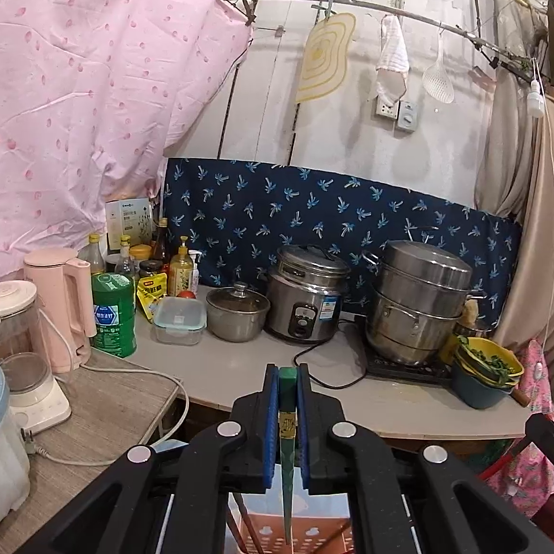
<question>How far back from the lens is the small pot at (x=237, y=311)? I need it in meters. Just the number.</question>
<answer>0.791</answer>
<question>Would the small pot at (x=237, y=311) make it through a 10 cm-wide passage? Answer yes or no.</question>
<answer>No.</answer>
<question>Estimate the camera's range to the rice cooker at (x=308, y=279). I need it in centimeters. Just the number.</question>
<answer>81.7</answer>
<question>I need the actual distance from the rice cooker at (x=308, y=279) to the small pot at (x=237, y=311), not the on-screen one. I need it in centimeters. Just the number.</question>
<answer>21.7</answer>
